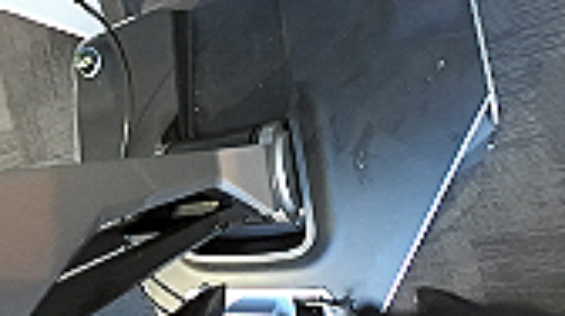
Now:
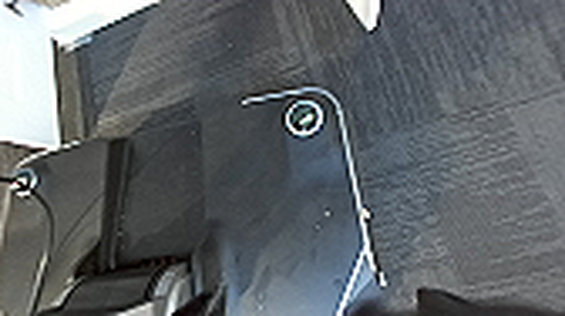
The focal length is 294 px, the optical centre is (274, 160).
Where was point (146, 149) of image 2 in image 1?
[211, 20]
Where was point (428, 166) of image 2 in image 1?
[533, 32]
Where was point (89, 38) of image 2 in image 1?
out of view
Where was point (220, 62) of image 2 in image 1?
out of view
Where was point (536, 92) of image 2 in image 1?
out of view
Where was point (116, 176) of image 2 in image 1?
[183, 49]
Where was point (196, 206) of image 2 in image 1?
[277, 74]
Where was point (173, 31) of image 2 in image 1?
out of view
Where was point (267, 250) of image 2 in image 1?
[367, 108]
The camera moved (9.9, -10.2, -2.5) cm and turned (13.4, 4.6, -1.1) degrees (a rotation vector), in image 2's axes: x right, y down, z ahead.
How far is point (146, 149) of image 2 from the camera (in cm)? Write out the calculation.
In image 1: (211, 20)
Lens distortion: small
With the camera's turn undone = (211, 20) rotated by (-13.4, -4.6, 1.1) degrees = (194, 94)
Disparity in y = 94 - 149 = -55 px
Pixels from centre = 94 - 160 = -66 px
Depth = (focal length * move down - pixels from centre * move ahead) / disparity = (294 * (-10.2) - (-66) * (-2.5)) / (-55) = (-2998.8 - 165) / (-55) = -3163.8 / (-55) = 57.5 cm
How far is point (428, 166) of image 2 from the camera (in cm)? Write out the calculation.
In image 1: (533, 32)
Lens distortion: small
With the camera's turn undone = (533, 32) rotated by (-13.4, -4.6, 1.1) degrees = (481, 117)
Disparity in x = 481 - 428 = 53 px
Pixels from centre = 481 - 274 = 207 px
Depth = (focal length * move right - pixels from centre * move ahead) / disparity = (294 * 9.9 - 207 * (-2.5)) / 53 = (2910.6 - (-517.5)) / 53 = 3428.1 / 53 = 64.7 cm
